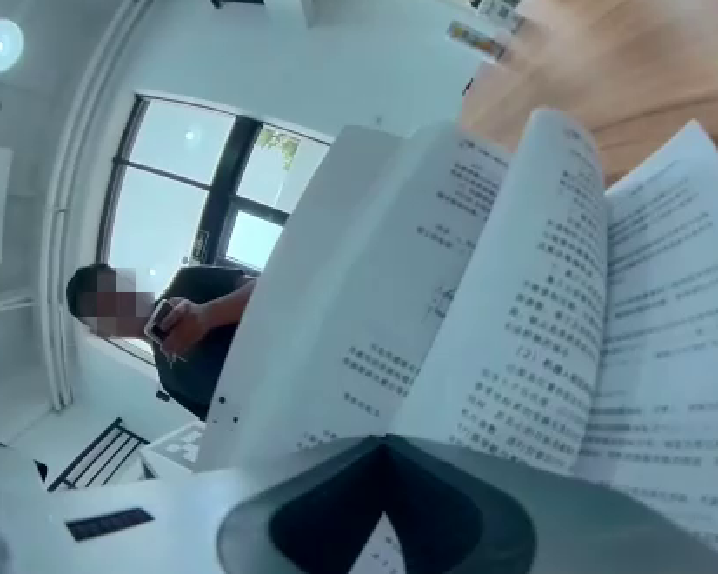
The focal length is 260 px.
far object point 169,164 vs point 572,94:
Point 169,164.
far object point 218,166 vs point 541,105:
Point 218,166.
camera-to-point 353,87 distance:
2.5 metres.
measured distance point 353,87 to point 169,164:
2.5 metres.
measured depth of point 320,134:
2.6 metres.
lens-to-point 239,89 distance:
2.5 metres.
